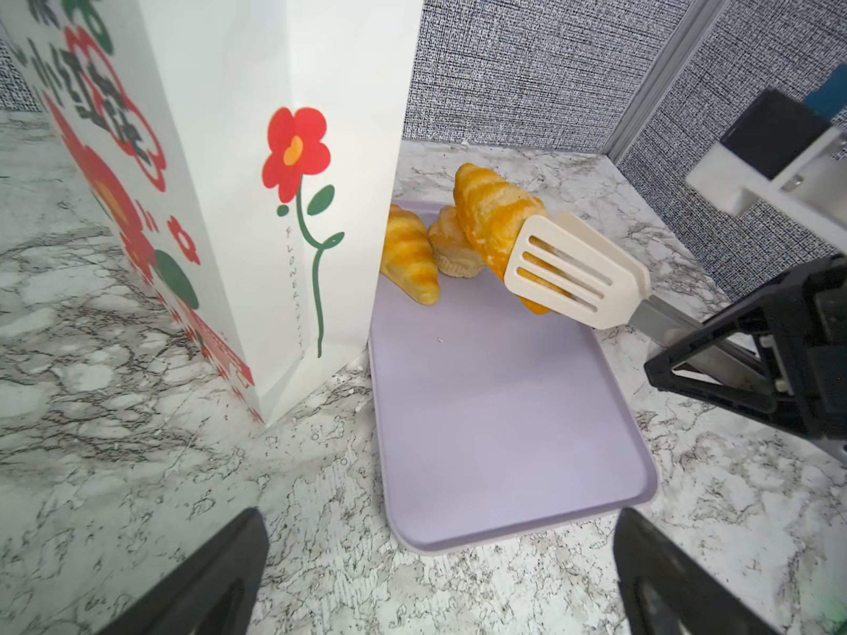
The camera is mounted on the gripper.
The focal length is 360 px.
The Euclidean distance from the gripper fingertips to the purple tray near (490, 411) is 0.257 m.
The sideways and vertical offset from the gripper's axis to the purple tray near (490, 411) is 0.056 m to the right and 0.136 m down.
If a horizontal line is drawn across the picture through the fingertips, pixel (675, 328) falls above it.
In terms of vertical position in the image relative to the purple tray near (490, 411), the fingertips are further down.
